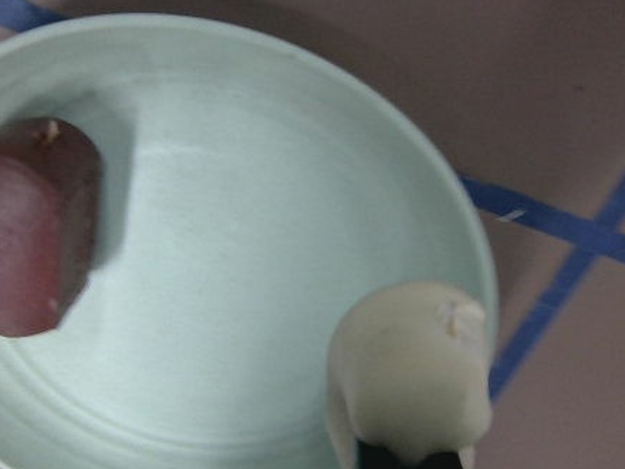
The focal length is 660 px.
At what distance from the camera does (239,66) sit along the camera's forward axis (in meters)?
0.19

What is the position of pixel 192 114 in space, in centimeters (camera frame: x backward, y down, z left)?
(-20.2, -3.7, 3.7)

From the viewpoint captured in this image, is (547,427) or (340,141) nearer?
(340,141)

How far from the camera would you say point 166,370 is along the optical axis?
0.25 meters

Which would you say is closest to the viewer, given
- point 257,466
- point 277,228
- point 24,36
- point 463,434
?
point 463,434

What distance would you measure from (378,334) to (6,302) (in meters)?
0.11

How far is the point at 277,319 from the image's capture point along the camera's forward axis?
0.24 m

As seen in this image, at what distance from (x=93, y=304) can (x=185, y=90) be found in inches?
3.57

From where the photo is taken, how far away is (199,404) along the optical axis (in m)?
0.26

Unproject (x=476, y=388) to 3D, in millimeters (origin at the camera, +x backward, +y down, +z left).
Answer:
(-151, 35, -38)

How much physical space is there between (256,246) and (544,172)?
0.10 m

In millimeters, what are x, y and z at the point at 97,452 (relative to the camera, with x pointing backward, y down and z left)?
(-269, 86, 85)

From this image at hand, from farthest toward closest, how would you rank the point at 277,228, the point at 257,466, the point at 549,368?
1. the point at 257,466
2. the point at 549,368
3. the point at 277,228

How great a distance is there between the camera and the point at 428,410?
0.14m

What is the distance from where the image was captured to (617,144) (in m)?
0.20

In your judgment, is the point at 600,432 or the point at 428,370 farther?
the point at 600,432

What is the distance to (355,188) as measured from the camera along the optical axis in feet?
0.69

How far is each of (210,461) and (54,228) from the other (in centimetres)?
12.9

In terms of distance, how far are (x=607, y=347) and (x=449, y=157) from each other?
97 millimetres

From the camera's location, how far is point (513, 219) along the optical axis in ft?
0.70

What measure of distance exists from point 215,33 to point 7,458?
0.601 ft

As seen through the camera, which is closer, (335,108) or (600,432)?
(335,108)

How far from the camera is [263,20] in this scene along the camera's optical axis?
0.19m
